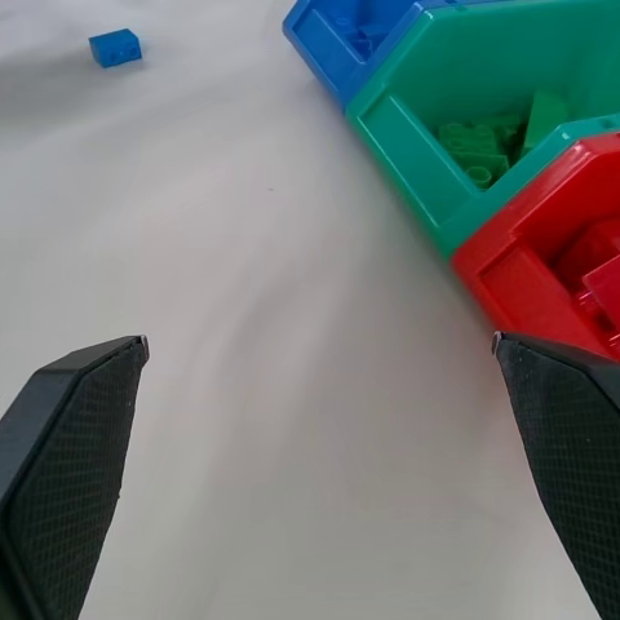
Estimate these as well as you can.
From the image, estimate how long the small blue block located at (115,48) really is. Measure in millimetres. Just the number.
34

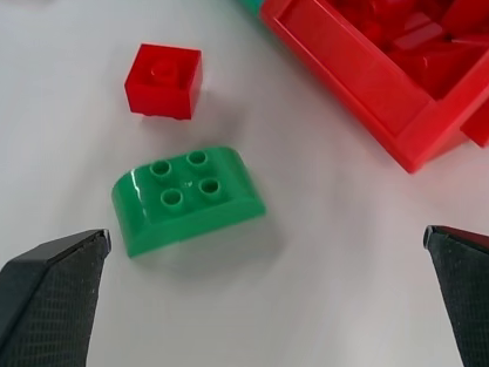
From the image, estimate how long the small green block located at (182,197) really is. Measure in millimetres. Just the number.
57

